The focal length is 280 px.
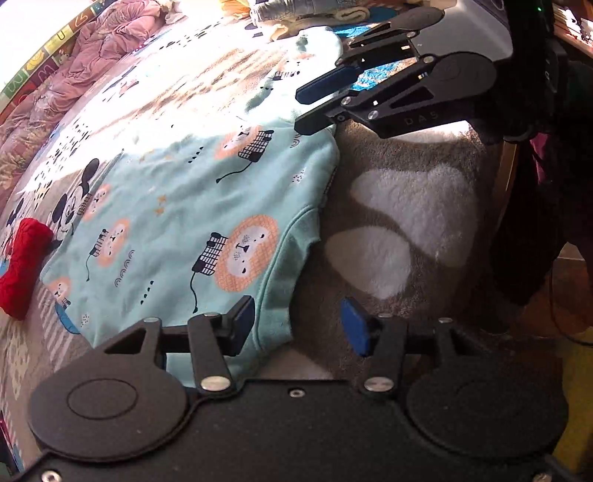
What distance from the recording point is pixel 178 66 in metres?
0.51

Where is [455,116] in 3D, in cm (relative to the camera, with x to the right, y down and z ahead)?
(8.0, -6.2, 11.3)

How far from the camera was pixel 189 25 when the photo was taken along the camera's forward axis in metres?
0.74

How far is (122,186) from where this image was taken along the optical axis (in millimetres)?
324

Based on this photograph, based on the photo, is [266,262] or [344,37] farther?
[344,37]

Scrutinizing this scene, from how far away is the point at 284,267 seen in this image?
0.20 m

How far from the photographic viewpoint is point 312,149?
242 millimetres

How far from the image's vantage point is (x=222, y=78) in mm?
397

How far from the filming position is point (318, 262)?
0.697ft

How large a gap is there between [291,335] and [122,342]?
127 mm

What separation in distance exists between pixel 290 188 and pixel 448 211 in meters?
0.13

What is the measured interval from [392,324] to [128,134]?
0.51 meters

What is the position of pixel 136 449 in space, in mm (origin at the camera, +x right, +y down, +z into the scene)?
(-32, 41, 35)

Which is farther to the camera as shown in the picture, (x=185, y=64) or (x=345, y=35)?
(x=185, y=64)

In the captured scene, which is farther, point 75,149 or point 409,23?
point 75,149

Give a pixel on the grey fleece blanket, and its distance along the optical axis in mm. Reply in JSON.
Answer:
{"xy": [400, 223], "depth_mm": 210}

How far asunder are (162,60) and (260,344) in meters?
0.79

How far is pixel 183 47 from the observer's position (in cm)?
58.9
